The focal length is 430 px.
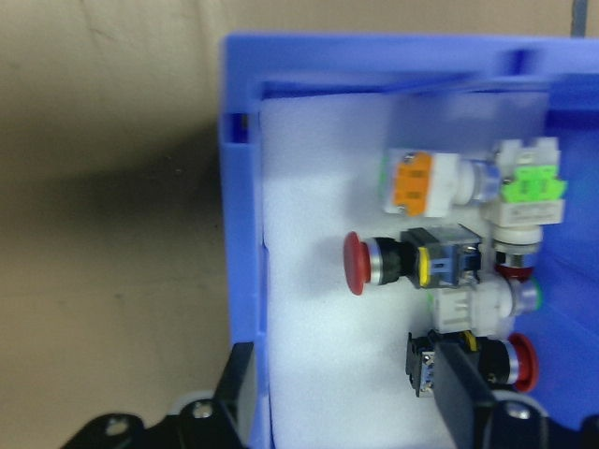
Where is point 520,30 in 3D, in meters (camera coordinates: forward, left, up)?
(0.286, -0.144, 0.129)

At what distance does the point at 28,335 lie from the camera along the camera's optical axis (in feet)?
1.023

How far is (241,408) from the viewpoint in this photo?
0.400ft

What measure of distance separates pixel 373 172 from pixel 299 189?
0.164 ft

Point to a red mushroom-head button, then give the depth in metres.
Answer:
(356, 263), 0.254 metres

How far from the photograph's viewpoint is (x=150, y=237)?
0.301 meters

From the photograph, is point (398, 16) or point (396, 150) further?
point (398, 16)

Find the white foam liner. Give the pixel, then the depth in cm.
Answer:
(318,281), 30.0 cm

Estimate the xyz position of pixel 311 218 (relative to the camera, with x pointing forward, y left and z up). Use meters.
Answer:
(0.290, -0.005, 0.004)

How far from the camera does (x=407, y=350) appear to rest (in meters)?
0.313

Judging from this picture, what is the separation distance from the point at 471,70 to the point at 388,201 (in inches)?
4.52

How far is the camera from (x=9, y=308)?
1.003ft

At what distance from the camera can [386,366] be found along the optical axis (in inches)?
12.57

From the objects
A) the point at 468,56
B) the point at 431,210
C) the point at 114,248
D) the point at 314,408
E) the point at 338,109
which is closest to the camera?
the point at 468,56

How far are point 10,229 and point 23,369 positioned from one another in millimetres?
107

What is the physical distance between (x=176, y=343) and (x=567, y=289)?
26.7cm

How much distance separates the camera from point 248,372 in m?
0.135

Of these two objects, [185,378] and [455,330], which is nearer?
[455,330]

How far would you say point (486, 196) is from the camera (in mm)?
241
